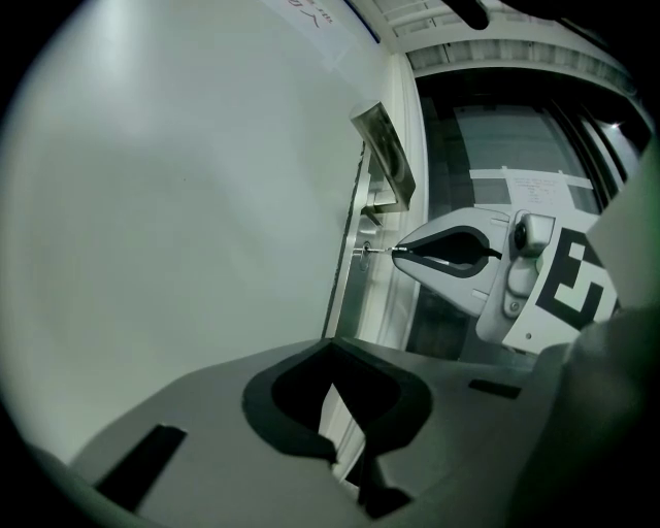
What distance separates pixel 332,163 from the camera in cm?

About 15.1 cm from the camera.

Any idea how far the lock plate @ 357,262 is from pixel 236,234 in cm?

My estimate is 13.3 cm.

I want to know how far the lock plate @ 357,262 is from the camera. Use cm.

Depth: 18.4 cm.

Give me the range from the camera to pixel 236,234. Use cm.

About 9.2 cm.

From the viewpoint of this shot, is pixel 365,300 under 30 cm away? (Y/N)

Y

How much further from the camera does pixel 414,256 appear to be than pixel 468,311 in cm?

Pixel 414,256 is 4.5 cm farther back.

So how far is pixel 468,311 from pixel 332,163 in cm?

About 19.3 cm, straight-line.

